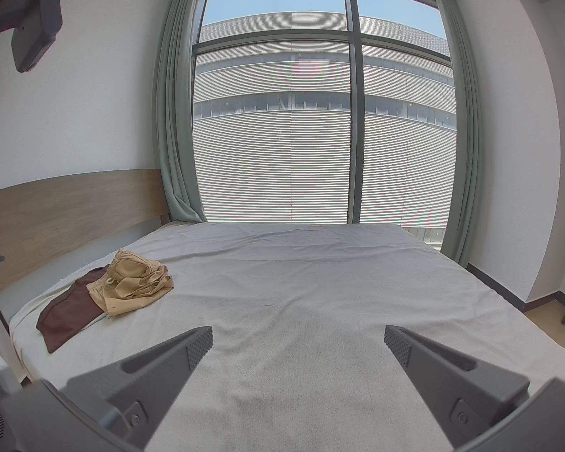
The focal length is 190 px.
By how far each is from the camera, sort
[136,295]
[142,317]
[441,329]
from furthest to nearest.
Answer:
[136,295] > [142,317] > [441,329]

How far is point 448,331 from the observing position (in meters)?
0.322

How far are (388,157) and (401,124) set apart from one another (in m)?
0.307

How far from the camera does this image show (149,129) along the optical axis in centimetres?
132.4

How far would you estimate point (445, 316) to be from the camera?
374 millimetres

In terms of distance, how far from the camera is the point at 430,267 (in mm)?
664

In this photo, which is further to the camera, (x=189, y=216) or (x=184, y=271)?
(x=189, y=216)

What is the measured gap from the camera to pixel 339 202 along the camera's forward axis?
1.532 meters

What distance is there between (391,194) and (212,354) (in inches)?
60.97

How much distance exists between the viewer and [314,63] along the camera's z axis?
1.257 metres

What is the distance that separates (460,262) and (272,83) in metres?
2.251

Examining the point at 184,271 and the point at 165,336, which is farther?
the point at 184,271

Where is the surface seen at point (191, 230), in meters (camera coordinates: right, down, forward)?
(-0.666, 0.031, 1.297)

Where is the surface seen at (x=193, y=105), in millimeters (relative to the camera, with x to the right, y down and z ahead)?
(-784, -1041, 1381)

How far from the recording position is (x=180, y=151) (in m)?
1.352

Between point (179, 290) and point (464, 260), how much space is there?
2060 mm

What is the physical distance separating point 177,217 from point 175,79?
3.804ft

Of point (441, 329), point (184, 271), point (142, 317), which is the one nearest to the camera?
point (441, 329)

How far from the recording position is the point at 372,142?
1.281 meters

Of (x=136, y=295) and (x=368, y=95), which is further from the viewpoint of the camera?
(x=368, y=95)

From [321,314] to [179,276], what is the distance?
0.563 metres

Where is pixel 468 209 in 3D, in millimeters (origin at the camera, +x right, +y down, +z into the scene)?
(1559, -160, 1115)

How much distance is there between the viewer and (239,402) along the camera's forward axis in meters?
0.245
